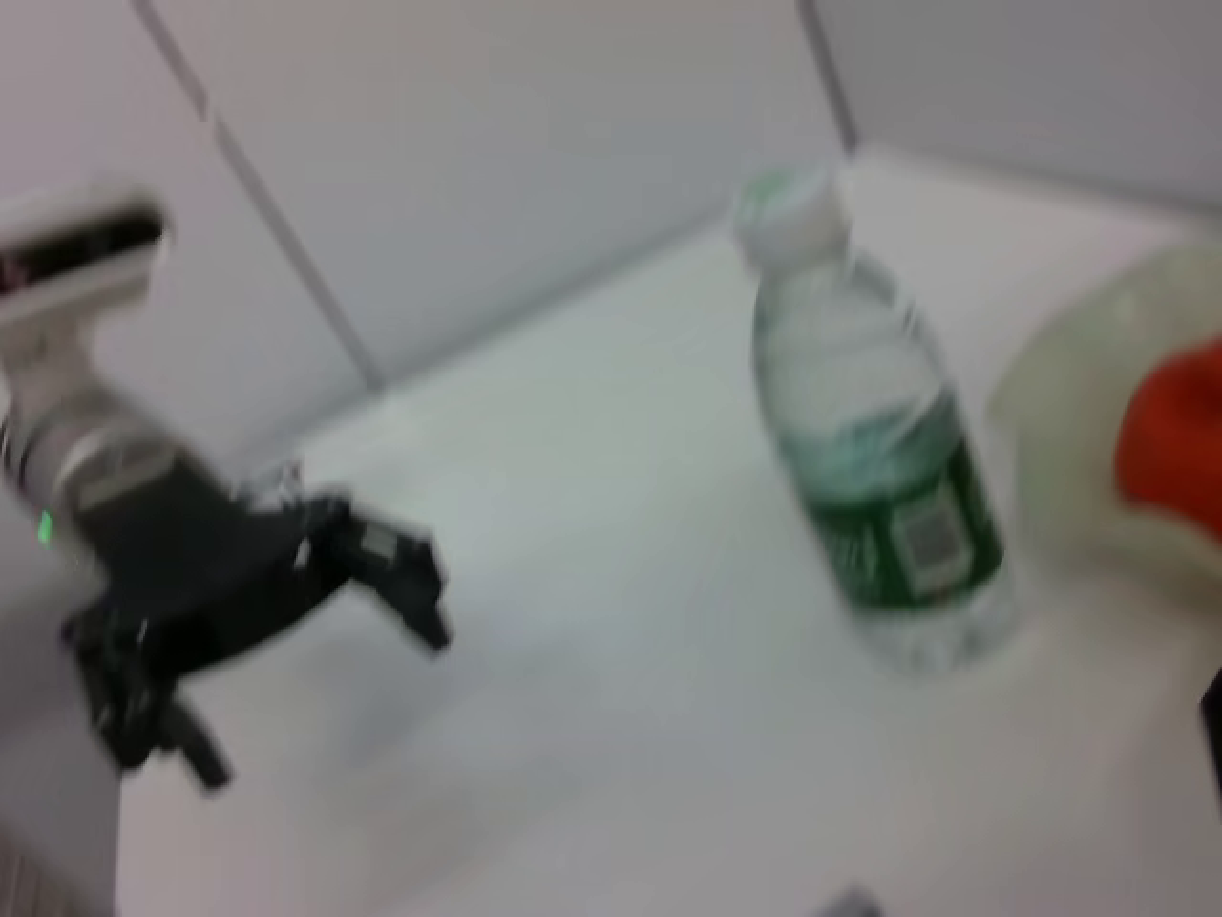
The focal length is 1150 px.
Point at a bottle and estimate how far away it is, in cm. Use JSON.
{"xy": [860, 409], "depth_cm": 34.9}
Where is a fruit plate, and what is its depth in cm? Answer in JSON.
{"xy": [1062, 396], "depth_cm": 43.7}
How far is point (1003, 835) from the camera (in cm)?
33.7
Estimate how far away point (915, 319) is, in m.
0.357
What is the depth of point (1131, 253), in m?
0.604
